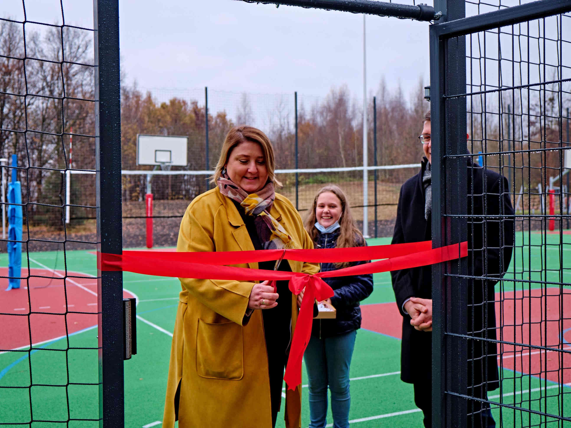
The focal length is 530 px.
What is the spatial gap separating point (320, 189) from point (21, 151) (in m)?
15.6

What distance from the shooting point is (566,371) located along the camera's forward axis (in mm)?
4402

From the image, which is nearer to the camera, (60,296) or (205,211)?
(205,211)

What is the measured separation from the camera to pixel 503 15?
1.61 meters

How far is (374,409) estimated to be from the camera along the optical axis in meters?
3.73

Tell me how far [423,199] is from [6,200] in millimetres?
11234

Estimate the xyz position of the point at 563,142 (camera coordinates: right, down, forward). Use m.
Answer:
(0.87, -0.22, 1.68)

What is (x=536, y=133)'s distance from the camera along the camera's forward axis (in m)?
2.50

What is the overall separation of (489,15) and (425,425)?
2.04m

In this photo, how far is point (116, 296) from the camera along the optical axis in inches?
56.6

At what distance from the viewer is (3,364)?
472 cm

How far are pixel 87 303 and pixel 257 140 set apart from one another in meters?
6.29

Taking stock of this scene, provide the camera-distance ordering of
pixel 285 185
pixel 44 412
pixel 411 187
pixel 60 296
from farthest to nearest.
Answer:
pixel 285 185
pixel 60 296
pixel 44 412
pixel 411 187

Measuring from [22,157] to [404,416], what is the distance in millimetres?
16245

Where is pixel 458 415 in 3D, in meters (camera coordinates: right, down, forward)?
(0.60, 0.70, 1.85)

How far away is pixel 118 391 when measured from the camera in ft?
4.70

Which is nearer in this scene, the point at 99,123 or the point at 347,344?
the point at 99,123

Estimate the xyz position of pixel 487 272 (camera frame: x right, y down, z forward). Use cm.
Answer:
(80, 23, 210)

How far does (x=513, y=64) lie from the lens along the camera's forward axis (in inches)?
72.9

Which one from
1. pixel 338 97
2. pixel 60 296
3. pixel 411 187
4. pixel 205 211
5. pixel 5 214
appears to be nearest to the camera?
pixel 205 211

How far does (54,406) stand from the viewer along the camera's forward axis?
3704 mm

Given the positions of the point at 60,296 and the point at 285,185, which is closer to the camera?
the point at 60,296

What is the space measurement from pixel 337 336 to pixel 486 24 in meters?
1.91
